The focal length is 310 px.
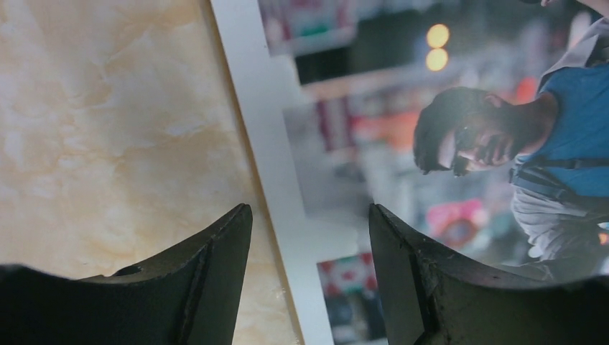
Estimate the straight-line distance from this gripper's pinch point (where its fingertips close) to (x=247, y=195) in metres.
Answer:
0.032

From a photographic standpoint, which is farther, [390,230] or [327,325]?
[327,325]

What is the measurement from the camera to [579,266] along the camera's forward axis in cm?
16.3

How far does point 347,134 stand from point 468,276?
0.084 metres

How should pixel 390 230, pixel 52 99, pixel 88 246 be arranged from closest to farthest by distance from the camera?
1. pixel 390 230
2. pixel 52 99
3. pixel 88 246

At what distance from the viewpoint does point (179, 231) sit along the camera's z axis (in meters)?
0.159

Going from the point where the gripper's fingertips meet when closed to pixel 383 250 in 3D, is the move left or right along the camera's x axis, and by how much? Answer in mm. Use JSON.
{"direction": "right", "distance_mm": 29}

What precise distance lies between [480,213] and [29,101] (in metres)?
0.215

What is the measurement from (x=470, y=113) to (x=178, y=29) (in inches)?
5.03

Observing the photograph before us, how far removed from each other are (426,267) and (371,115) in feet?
0.251

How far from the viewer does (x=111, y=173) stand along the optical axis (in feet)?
0.481

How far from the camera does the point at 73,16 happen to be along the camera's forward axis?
12.1 cm

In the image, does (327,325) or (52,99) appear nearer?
(52,99)

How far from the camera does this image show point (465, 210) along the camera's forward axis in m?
0.154

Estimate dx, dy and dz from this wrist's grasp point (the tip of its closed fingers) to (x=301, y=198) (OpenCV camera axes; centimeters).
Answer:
(-0.4, -0.7, 0.3)

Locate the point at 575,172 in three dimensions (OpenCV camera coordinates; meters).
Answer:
(0.126, 0.000, 0.145)

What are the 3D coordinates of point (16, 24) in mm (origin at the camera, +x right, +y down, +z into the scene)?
(-116, -59, 122)

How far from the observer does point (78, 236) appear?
0.160 m

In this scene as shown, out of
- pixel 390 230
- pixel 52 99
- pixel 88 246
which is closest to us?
pixel 390 230

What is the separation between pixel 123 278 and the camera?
6.6cm

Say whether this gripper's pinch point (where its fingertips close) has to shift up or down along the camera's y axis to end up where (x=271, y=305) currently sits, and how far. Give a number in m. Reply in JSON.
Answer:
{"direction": "down", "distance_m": 0.057}

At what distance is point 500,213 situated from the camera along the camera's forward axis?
154mm

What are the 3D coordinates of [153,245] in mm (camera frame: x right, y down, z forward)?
(-83, 38, 163)

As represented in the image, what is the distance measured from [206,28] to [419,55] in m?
0.087

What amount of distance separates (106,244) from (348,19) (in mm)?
162

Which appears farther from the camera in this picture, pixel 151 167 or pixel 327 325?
pixel 327 325

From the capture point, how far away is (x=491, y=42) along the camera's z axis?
125 millimetres
